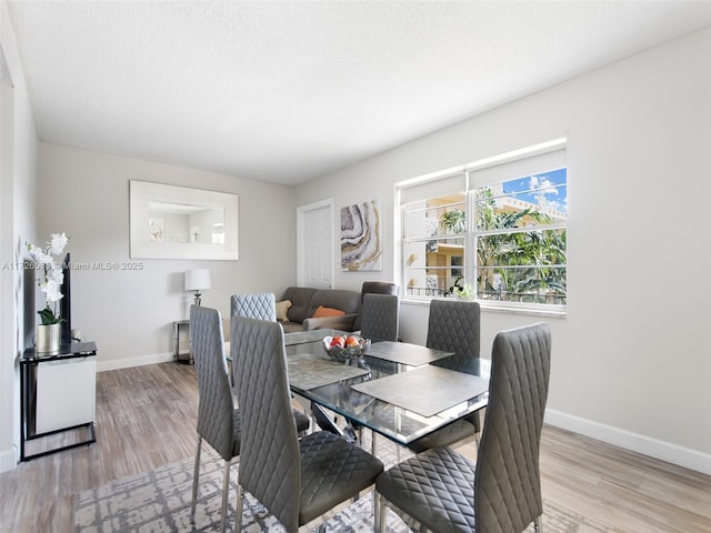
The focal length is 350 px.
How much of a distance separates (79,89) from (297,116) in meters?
1.70

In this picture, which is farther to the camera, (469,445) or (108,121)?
(108,121)

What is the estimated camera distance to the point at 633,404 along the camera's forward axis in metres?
2.29

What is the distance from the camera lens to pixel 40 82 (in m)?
2.62

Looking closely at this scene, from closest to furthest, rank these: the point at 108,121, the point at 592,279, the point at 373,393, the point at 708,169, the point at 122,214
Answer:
the point at 373,393 < the point at 708,169 < the point at 592,279 < the point at 108,121 < the point at 122,214

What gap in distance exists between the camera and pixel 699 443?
204 cm

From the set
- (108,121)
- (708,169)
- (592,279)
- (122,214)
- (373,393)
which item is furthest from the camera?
(122,214)

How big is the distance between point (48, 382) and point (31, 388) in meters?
0.30

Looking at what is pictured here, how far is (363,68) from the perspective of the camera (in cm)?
242

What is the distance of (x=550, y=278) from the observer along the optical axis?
2.83m

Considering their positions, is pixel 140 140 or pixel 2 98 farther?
pixel 140 140

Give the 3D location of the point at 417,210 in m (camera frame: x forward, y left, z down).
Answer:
(3.93, -0.70, -0.64)

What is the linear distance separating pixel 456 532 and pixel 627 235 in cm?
226

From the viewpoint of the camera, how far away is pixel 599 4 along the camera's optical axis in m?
1.85

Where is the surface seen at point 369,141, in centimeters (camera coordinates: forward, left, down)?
(384, -15, -139)

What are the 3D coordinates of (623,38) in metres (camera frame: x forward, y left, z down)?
(2.12, -1.65, -1.40)

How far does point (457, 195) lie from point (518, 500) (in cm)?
293

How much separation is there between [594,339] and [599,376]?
26 cm

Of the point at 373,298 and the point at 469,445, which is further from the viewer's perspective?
the point at 373,298

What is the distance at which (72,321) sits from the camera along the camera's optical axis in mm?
4004

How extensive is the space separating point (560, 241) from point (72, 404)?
3.90 meters

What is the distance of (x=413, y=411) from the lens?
46.5 inches

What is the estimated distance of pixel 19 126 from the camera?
240 centimetres
